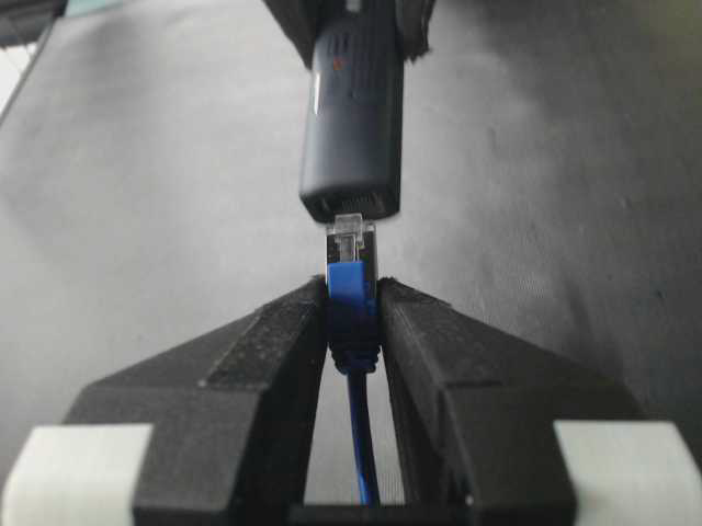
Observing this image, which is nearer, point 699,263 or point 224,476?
point 224,476

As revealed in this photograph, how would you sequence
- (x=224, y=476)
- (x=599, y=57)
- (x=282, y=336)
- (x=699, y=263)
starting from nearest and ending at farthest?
(x=224, y=476)
(x=282, y=336)
(x=699, y=263)
(x=599, y=57)

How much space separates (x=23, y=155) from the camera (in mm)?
424

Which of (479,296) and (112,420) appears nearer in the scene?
(112,420)

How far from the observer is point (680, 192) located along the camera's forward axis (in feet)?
0.93

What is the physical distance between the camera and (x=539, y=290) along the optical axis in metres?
0.27

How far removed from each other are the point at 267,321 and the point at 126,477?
50mm

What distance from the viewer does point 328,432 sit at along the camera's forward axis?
0.25 metres

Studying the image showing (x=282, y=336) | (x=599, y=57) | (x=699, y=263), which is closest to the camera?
(x=282, y=336)

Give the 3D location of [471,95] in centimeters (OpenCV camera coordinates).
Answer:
(6.2, -8.8, 35.5)

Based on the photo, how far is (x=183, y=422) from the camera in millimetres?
73

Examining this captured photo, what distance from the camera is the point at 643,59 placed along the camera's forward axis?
340mm

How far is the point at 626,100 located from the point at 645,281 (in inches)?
4.17

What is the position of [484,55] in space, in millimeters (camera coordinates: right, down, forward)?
(72, -115, 374)

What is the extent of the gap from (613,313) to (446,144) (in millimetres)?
120

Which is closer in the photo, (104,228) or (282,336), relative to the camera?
(282,336)

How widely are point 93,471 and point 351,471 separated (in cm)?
18.4

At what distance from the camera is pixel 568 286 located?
26.7cm

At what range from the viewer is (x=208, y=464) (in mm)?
67

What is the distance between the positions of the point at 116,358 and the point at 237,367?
0.23 m

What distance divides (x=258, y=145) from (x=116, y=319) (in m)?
0.12

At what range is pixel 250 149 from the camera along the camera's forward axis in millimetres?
373

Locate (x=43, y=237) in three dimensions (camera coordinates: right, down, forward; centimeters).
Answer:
(-15.7, -1.9, 36.8)
